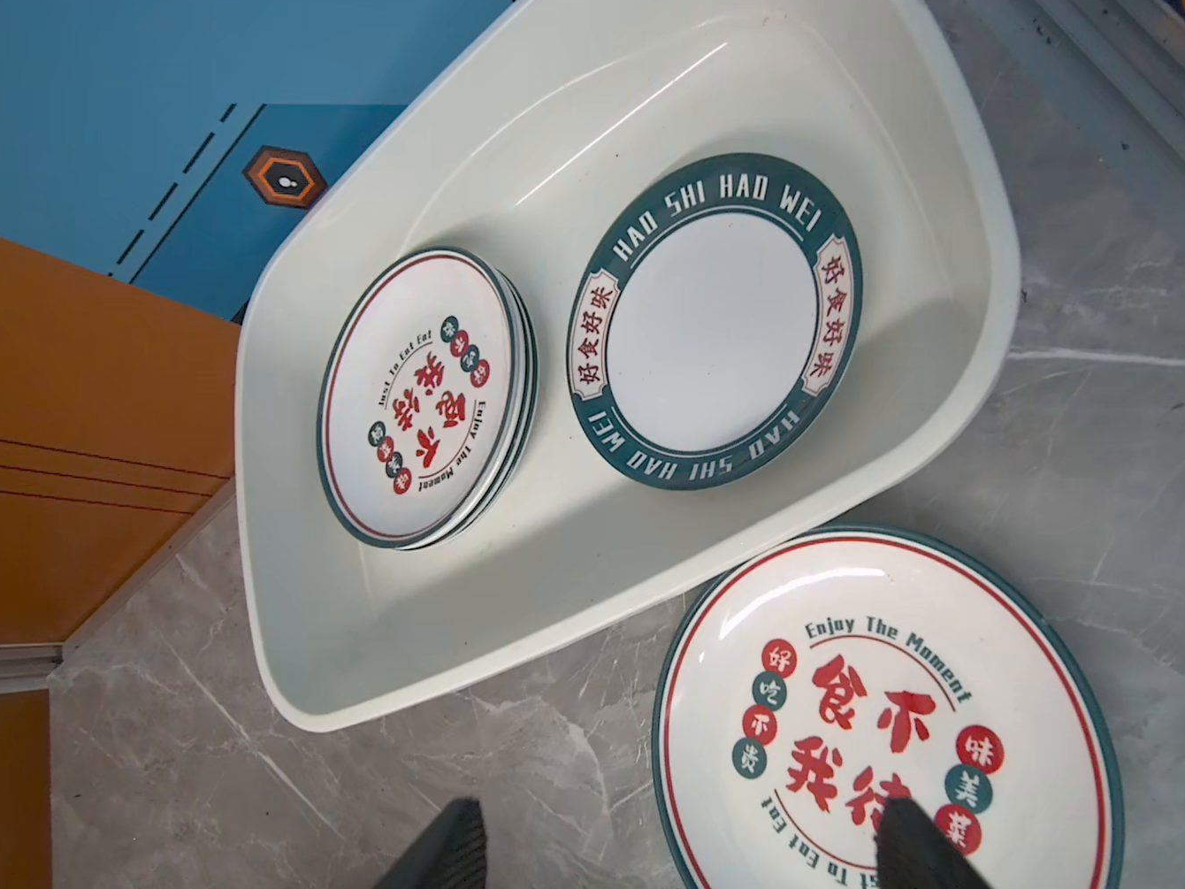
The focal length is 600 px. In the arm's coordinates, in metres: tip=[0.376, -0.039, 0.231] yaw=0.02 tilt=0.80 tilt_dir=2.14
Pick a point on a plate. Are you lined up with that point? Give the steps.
Plate: pixel (866, 672)
Spot straight below the gripper: (889, 682)
Offset right in the picture: about -0.010 m
Offset up in the picture: about 0.003 m
Picture right, in the arm's axes = (cos(yaw), sin(yaw)) = (cos(0.02), sin(0.02)) = (1.000, 0.020)
Picture up, in the arm's axes = (-sin(yaw), cos(yaw)) = (-0.020, 1.000)
Move = offset right * picture right + offset up * picture up = -0.010 * (1.000, 0.020) + 0.003 * (-0.020, 1.000) = (-0.010, 0.003) m
Goal = tip + move = (0.376, -0.039) + (-0.010, 0.003) = (0.366, -0.036) m
Distance to move = sqrt((-0.010)^2 + 0.003^2) = 0.010 m
Lined up (within 0.02 m)? 0.010 < 0.02, so yes
